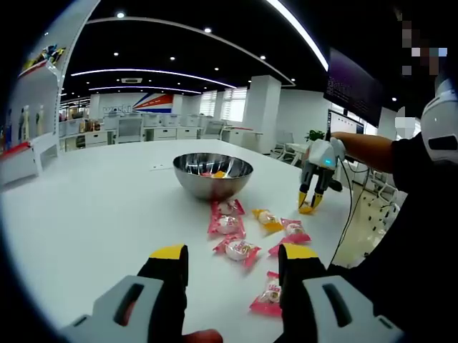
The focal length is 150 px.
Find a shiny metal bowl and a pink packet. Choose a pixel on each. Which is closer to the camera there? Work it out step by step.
Shiny metal bowl: pixel (189, 166), depth ~ 41.2 cm
Pink packet: pixel (237, 249), depth ~ 21.0 cm
Comparison: 21.0 < 41.2
Answer: pink packet
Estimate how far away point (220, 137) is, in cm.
299.9
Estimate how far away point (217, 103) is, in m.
5.886
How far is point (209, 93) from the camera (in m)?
5.828
